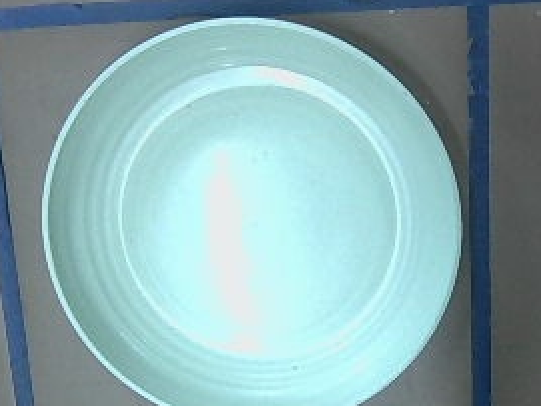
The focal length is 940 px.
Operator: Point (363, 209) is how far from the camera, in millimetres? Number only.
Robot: 450
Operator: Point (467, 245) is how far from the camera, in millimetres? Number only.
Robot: 454
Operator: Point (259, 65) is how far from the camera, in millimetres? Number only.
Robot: 442
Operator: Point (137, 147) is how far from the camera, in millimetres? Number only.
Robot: 456
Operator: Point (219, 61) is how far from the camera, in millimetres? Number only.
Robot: 442
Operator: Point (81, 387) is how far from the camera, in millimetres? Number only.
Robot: 495
